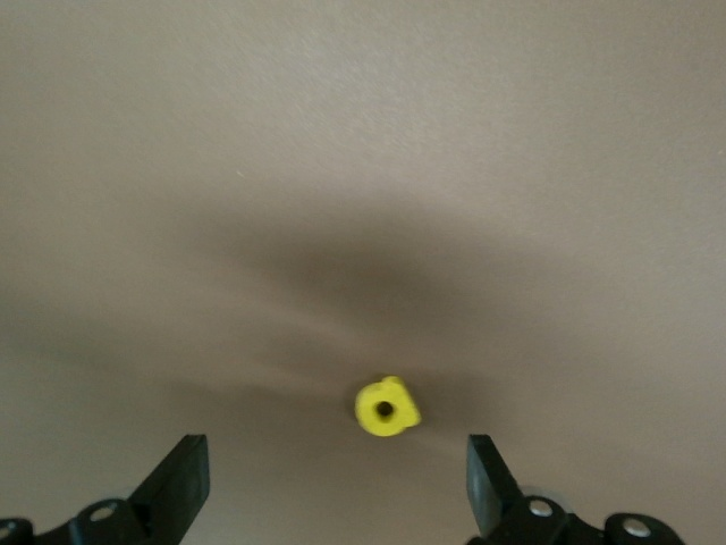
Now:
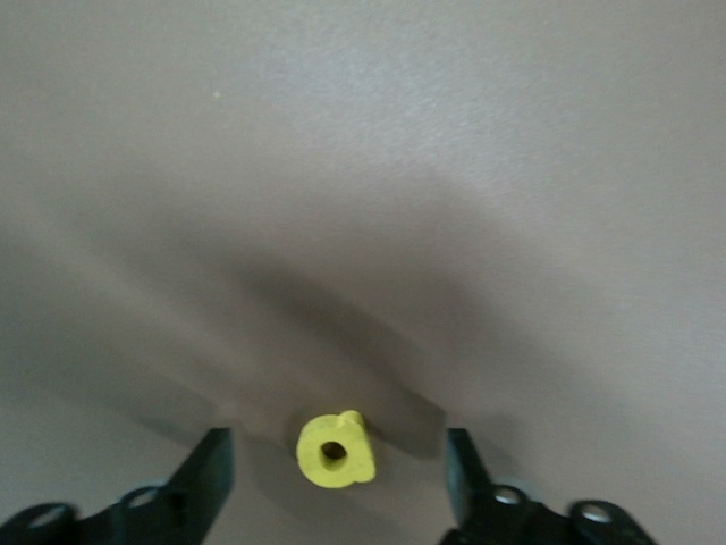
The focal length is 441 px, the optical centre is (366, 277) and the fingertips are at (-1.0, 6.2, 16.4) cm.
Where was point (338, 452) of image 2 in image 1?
[389, 407]
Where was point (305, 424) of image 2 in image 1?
[358, 390]
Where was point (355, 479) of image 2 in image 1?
[406, 425]
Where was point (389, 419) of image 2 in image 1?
[427, 379]
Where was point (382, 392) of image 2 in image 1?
[416, 362]
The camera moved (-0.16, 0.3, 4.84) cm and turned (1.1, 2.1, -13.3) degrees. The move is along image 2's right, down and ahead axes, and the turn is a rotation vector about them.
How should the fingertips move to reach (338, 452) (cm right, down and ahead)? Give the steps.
In image 1: (389, 407)
Lens distortion: small
Without the rotation = (389, 407) rotated by (-1.1, -2.1, 13.3) degrees = (341, 416)
Disparity in y = 416 - 452 = -36 px
Pixels from centre = 416 - 277 = 139 px
Depth = (focal length × move down - pixels from centre × move ahead) / disparity = (441 × 0.3 - 139 × 4.84) / (-36) = (132.3 - 672.76) / (-36) = -540.46 / (-36) = 15.0 cm
Right of the camera = (x - centre x) × depth / focal length = (338 - 366) × 15.0 / 441 = -1.0 cm
Down from the camera = (y - centre y) × depth / focal length = (452 - 277) × 15.0 / 441 = 6.0 cm
From the fingertips = (right, down, depth) - fingertips = (-1.0, 6.0, 15.0) - (-1.0, 6.2, 16.4) = (0.0, -0.2, -1.4) cm
Between the fingers? yes
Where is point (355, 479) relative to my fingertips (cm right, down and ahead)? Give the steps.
In image 1: (406, 425)
Lens distortion: small
Without the rotation = (406, 425) rotated by (-1.1, -2.1, 13.3) degrees = (354, 438)
Disparity in y = 438 - 479 = -41 px
Pixels from centre = 438 - 277 = 161 px
Depth = (focal length × move down - pixels from centre × move ahead) / disparity = (441 × 0.3 - 161 × 4.84) / (-41) = (132.3 - 779.24) / (-41) = -646.94 / (-41) = 15.8 cm
Right of the camera = (x - centre x) × depth / focal length = (355 - 366) × 15.8 / 441 = -0.4 cm
Down from the camera = (y - centre y) × depth / focal length = (479 - 277) × 15.8 / 441 = 7.2 cm
From the fingertips = (right, down, depth) - fingertips = (-0.4, 7.2, 15.8) - (-1.0, 6.2, 16.4) = (0.6, 1.0, -0.6) cm
Between the fingers? maybe
